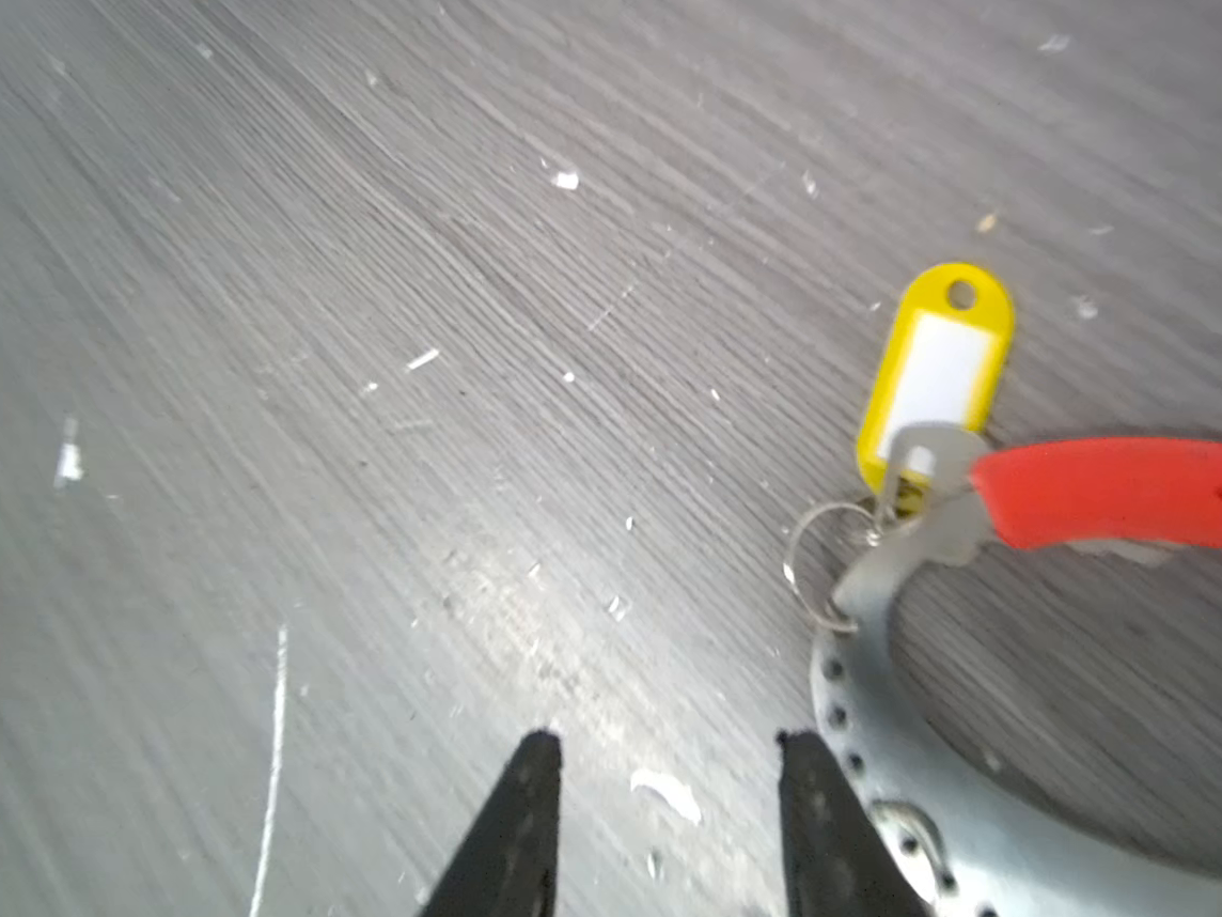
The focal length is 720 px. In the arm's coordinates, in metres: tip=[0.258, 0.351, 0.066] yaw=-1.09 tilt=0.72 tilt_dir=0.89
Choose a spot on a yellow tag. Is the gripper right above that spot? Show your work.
Yellow tag: at (952, 325)
Going straight down, the gripper lands at: (762, 664)
Error right in the picture ~ 0.042 m
Error up in the picture ~ 0.065 m
Picture right, in the arm's axes = (cos(yaw), sin(yaw)) = (cos(-1.09), sin(-1.09)) = (0.462, -0.887)
Picture up, in the arm's axes = (-sin(yaw), cos(yaw)) = (0.887, 0.462)
Move = error right * picture right + error up * picture up = 0.042 * (0.462, -0.887) + 0.065 * (0.887, 0.462) = (0.077, -0.007) m
New position = tip + move = (0.258, 0.351) + (0.077, -0.007) = (0.335, 0.344) m
Distance to move = sqrt(0.077**2 + (-0.007)**2) = 0.077 m
Lined up (within 0.02 m)? 0.077 >= 0.02, so no
